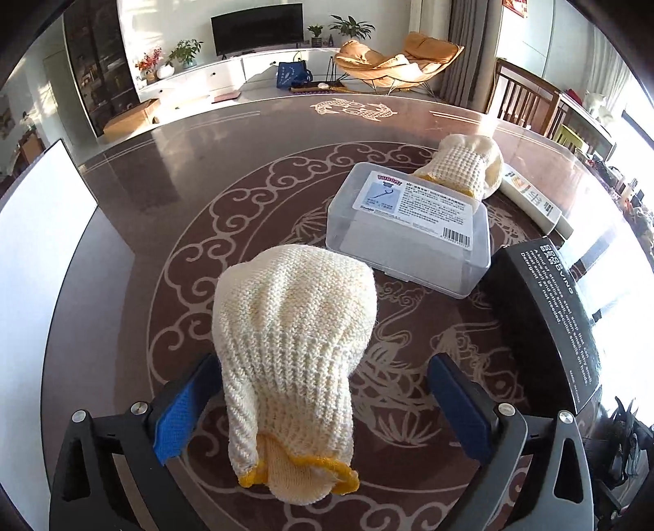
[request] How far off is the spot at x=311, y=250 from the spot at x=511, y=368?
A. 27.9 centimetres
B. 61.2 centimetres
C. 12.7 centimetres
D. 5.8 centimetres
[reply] C.
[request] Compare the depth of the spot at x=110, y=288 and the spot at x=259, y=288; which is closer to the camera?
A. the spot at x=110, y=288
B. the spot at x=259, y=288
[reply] B.
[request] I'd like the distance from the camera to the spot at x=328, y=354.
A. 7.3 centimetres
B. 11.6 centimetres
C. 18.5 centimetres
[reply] A.
